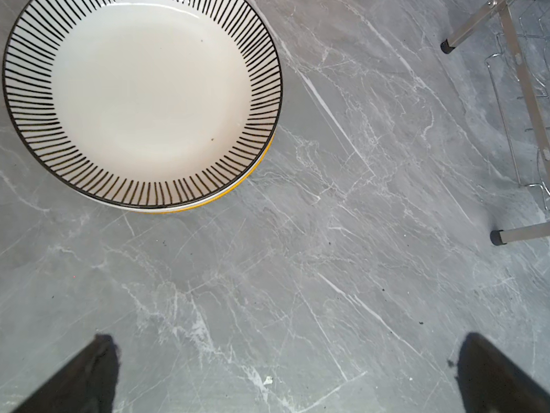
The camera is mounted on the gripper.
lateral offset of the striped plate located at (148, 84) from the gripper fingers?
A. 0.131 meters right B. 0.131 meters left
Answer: B
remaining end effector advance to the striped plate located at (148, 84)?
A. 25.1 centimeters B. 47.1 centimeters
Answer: A
